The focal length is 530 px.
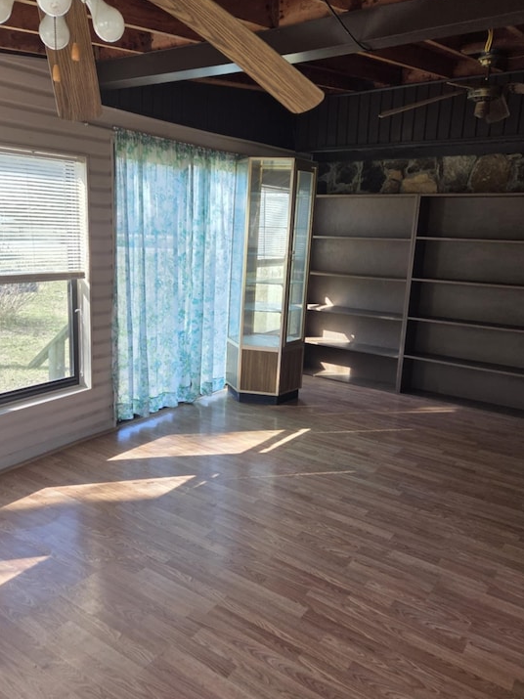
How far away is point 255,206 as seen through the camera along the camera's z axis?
4953 mm

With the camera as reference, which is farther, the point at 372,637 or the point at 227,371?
the point at 227,371

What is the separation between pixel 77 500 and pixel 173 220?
8.04ft

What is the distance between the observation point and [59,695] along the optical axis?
194 centimetres

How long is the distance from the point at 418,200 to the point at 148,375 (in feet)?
10.4

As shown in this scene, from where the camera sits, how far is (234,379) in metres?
5.34

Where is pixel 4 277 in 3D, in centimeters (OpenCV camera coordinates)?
(-170, -48, 343)

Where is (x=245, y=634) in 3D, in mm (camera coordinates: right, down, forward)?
(-70, 1224, 2278)

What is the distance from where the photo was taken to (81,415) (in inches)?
162

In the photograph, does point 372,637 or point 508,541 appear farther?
point 508,541

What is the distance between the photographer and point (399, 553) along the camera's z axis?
9.56 ft

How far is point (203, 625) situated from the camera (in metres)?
2.32

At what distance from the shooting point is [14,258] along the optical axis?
3486mm

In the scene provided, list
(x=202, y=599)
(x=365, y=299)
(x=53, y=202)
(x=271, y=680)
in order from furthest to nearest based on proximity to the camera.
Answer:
(x=365, y=299)
(x=53, y=202)
(x=202, y=599)
(x=271, y=680)

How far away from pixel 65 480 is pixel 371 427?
262cm

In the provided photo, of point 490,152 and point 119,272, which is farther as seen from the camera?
point 490,152

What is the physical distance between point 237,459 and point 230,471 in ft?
0.66

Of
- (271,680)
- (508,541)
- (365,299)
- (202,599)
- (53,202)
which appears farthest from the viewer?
(365,299)

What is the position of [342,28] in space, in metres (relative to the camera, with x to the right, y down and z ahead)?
(0.38, -1.51, 2.47)

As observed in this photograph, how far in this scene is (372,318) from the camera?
19.7 ft

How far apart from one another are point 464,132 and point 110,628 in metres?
4.76

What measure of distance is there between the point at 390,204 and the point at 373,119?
0.96 meters

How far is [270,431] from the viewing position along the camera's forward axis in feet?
14.9
